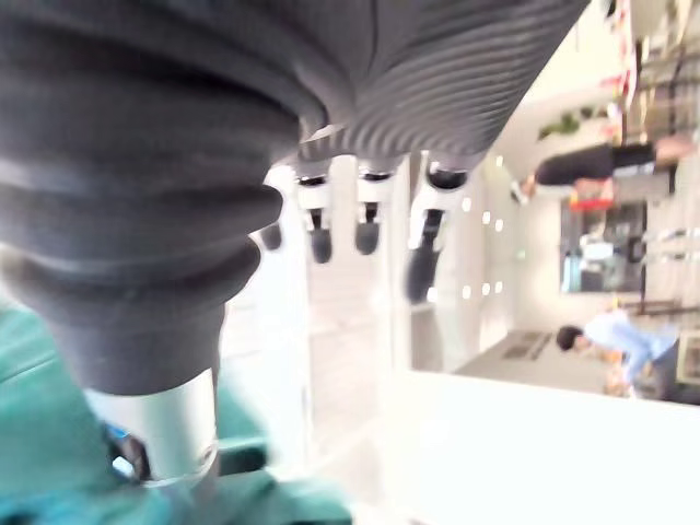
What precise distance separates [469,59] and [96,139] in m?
0.08

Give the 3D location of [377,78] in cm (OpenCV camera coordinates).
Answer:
(0.9, -4.9, 8.1)

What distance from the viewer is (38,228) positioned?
0.143 ft

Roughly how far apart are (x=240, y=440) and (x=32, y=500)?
0.187 feet

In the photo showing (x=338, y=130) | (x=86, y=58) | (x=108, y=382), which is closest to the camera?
(x=86, y=58)

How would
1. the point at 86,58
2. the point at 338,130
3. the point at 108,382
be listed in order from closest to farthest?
the point at 86,58 < the point at 108,382 < the point at 338,130

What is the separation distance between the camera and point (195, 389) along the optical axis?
0.07 meters

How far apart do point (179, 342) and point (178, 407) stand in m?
0.02

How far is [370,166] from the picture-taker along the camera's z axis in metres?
0.17

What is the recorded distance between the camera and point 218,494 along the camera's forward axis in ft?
0.30

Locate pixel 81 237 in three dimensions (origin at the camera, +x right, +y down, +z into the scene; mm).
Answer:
(-35, -5, 44)

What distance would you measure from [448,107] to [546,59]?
0.03m

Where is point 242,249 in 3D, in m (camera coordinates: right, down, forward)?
(-0.021, -0.006, 0.069)

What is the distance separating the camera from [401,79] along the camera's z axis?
83mm

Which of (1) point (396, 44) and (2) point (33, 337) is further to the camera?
(2) point (33, 337)

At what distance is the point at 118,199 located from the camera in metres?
0.04

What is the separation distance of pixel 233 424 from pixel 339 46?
112 mm

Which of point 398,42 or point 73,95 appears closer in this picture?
point 73,95

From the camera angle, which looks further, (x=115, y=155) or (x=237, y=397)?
(x=237, y=397)

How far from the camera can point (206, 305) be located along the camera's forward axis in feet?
0.21

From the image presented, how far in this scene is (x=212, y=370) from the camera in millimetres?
80

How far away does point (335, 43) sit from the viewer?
0.05 m

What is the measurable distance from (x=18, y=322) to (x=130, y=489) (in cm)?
7.2
